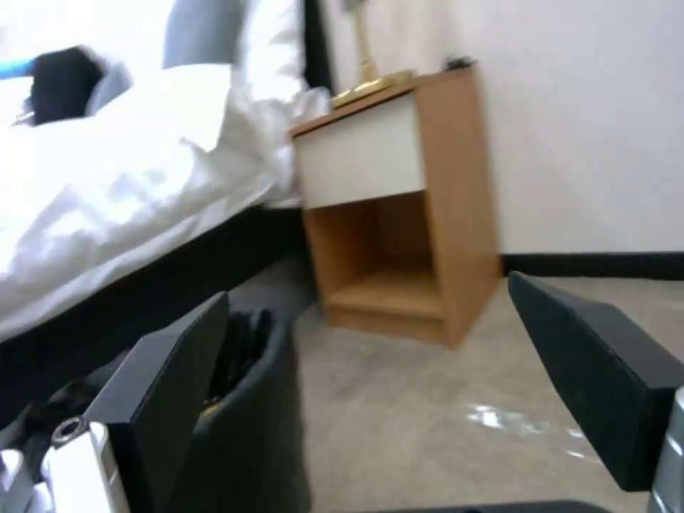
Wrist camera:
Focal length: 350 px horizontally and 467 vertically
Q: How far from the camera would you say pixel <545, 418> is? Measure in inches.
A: Looks like 21.6 in.
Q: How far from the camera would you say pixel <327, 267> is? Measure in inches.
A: Looks like 39.9 in.
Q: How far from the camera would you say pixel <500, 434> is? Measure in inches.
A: Looks like 21.7 in.
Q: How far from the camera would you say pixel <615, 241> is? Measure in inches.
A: Looks like 31.2 in.
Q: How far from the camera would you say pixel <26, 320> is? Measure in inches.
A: Looks like 22.6 in.
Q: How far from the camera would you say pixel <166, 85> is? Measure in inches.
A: Looks like 31.4 in.
